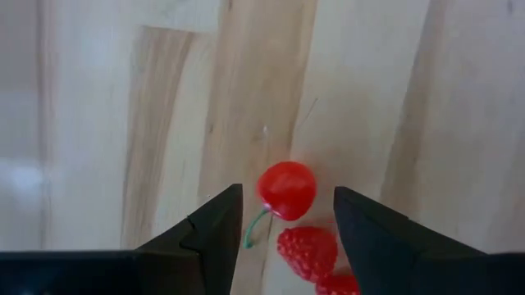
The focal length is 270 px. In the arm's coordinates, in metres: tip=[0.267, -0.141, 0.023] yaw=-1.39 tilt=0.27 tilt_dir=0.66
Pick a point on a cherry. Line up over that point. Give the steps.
Cherry: pixel (287, 188)
Spot straight below the gripper: (289, 195)
Gap right in the image ≈ -0.001 m
Gap up in the image ≈ 0.002 m
Image right, in the arm's axes = (cos(yaw), sin(yaw)) = (cos(-1.39), sin(-1.39)) = (0.180, -0.984)
Image up, in the arm's axes = (-sin(yaw), cos(yaw)) = (0.984, 0.180)
Move = gap right * image right + gap up * image up = -0.001 * (0.180, -0.984) + 0.002 * (0.984, 0.180) = (0.002, 0.001) m
Target = tip + move = (0.267, -0.141) + (0.002, 0.001) = (0.269, -0.140) m
Length of the move = sqrt(0.002^2 + 0.001^2) = 0.002 m
Lined up before moving (within 0.02 m)? 0.002 < 0.02, so yes
